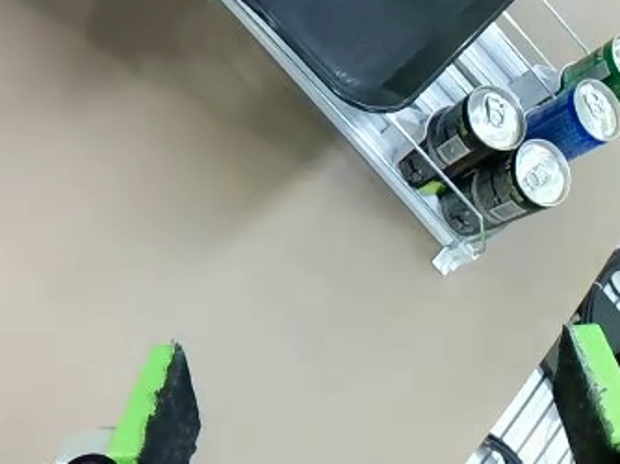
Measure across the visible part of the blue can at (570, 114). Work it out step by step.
Physical span ~ 5.0 cm
Opposite edges: (560, 93), (588, 150)
Span in the image = sqrt((588 - 560)**2 + (150 - 93)**2) = 64 px
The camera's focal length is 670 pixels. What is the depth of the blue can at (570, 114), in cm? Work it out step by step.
Distance = focal length * physical span / span in the image = 670 * 5.0 / 64 = 52.3 cm
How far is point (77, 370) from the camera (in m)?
0.441
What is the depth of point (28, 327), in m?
0.437
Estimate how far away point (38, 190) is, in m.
0.468
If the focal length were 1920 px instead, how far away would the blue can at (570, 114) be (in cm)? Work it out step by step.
Distance = focal length * physical span / span in the image = 1920 * 5.0 / 64 = 150.0 cm
